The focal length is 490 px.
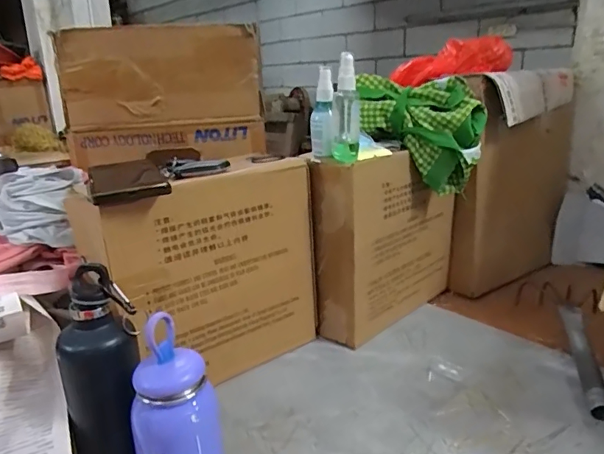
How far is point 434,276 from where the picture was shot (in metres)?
0.860

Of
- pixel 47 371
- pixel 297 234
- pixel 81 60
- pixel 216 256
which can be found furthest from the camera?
pixel 81 60

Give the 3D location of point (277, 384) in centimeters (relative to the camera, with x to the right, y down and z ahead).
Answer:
(-3.3, 21.1, 65.0)

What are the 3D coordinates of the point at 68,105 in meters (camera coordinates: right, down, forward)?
(-0.381, -0.198, 0.793)

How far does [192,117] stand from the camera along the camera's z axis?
0.810m

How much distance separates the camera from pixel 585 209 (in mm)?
996

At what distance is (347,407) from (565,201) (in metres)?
0.709

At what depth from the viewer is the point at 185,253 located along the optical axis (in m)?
0.579

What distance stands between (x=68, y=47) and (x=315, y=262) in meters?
0.505

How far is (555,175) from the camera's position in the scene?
971mm

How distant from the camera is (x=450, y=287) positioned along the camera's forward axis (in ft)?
2.985

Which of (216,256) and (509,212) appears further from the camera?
(509,212)

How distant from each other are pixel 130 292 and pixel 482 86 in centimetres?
61.3

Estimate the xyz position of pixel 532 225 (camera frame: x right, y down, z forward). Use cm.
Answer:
(46.0, -0.4, 96.6)

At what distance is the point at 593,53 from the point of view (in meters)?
0.958

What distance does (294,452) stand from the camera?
1.704ft

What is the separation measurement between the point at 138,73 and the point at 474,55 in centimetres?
56.3

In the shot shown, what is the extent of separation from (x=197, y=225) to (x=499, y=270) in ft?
1.979

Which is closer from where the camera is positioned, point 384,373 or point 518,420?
point 518,420

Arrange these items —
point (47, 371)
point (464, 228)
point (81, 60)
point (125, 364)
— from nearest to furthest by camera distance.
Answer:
1. point (125, 364)
2. point (47, 371)
3. point (81, 60)
4. point (464, 228)

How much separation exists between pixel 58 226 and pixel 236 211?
230 millimetres

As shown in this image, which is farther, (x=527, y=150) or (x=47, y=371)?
(x=527, y=150)

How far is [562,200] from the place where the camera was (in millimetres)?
1017
